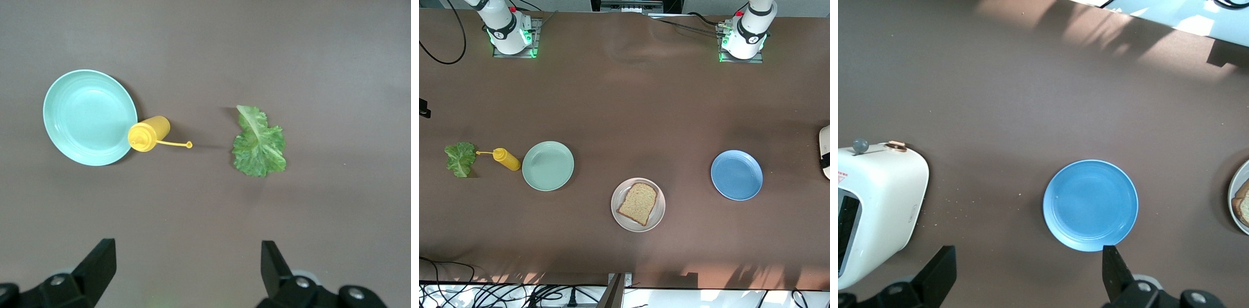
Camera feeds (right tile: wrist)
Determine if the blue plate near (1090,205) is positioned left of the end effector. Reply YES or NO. NO
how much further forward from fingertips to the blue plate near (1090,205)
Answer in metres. 0.371m in the pointing direction.
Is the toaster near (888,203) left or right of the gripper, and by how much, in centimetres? About 24.4cm left, I think.
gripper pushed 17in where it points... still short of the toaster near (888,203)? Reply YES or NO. NO
